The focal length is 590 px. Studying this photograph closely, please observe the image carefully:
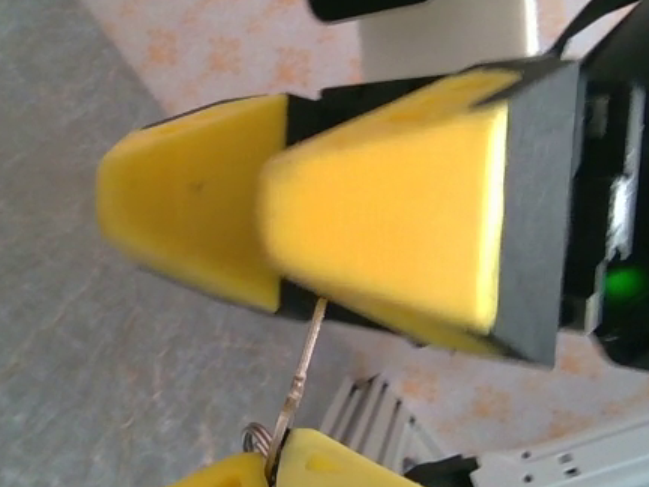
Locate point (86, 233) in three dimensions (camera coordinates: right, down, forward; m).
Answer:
(-0.206, -0.008, 0.493)

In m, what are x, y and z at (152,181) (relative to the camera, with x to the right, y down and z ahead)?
(-0.037, -0.013, 0.123)

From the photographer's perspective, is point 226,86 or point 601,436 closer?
point 601,436

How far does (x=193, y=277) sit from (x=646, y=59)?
161 mm

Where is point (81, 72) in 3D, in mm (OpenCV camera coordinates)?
(-273, -192, 641)

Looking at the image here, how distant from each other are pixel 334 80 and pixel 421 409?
1.458 ft

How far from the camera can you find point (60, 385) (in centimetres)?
38.4

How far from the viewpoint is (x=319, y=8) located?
0.551 ft

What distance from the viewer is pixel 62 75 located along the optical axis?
1.992 ft

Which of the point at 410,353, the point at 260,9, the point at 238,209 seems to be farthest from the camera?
the point at 410,353

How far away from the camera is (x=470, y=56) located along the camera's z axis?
0.17 metres

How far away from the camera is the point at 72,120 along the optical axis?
0.57 meters

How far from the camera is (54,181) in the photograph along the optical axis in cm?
49.9

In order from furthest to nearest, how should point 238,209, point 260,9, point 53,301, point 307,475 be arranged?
point 260,9 > point 53,301 > point 238,209 > point 307,475

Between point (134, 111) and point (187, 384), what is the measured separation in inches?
14.07

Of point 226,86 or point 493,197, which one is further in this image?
point 226,86

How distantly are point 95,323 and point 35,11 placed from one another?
408 mm

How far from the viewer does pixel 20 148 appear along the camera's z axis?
487mm

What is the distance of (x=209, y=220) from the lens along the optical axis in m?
0.13

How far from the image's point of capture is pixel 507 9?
0.524ft

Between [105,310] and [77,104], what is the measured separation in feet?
0.84

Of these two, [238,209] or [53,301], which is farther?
[53,301]

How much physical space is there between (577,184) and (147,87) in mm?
703
